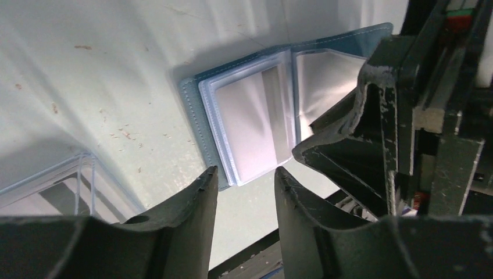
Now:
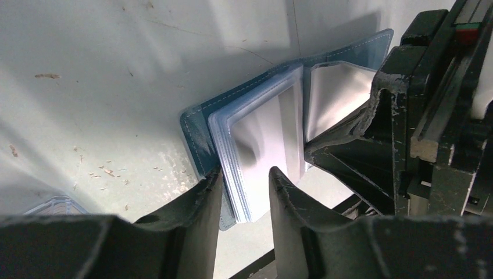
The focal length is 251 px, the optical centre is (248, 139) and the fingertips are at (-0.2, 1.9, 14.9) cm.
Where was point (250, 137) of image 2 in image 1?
[236, 108]
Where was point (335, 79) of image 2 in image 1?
[323, 66]
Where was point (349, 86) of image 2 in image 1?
[338, 73]
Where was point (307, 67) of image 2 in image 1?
[294, 52]
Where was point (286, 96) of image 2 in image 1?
[271, 75]
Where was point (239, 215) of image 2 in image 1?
[231, 180]
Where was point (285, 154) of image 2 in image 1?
[271, 131]
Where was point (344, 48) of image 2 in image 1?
[333, 37]
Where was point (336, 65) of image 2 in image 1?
[323, 52]
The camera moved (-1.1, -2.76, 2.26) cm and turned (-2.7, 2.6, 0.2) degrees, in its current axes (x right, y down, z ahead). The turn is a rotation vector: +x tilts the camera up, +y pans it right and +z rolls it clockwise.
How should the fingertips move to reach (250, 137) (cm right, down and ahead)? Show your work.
Match in image 1: (236, 108)
Lens distortion: small
Corrected for the turn = (236, 108) rotated by (2.7, -2.6, -0.2) degrees = (224, 96)
Shift in y = 96 - 137 = -41 px
Pixels from centre = 96 - 139 = -43 px
Depth = (focal length * move down - pixels from centre * move ahead) / shift = (251 * (-2.76) - (-43) * 2.26) / (-41) = (-692.76 - (-97.18)) / (-41) = -595.58 / (-41) = 14.5 cm
Right of the camera = (x - centre x) * depth / focal length = (250 - 248) * 14.5 / 251 = 0.1 cm
Down from the camera = (y - centre y) * depth / focal length = (137 - 139) * 14.5 / 251 = -0.1 cm
From the fingertips = (right, down, depth) - fingertips = (0.1, -0.1, 14.5) - (-0.2, 1.9, 14.9) = (0.3, -2.0, -0.4) cm
Would closing now pinch that exact spot? maybe
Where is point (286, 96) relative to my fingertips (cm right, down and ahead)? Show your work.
Match in image 1: (271, 75)
Lens distortion: small
Corrected for the turn = (271, 75) rotated by (2.7, -2.6, -0.2) degrees = (260, 62)
Shift in y = 62 - 96 = -34 px
Pixels from centre = 62 - 139 = -77 px
Depth = (focal length * move down - pixels from centre * move ahead) / shift = (251 * (-2.76) - (-77) * 2.26) / (-34) = (-692.76 - (-174.02)) / (-34) = -518.74 / (-34) = 15.3 cm
Right of the camera = (x - centre x) * depth / focal length = (286 - 248) * 15.3 / 251 = 2.3 cm
Down from the camera = (y - centre y) * depth / focal length = (96 - 139) * 15.3 / 251 = -2.6 cm
From the fingertips = (right, down, depth) - fingertips = (2.3, -2.6, 15.3) - (-0.2, 1.9, 14.9) = (2.5, -4.5, 0.4) cm
Would closing now pinch that exact spot? no
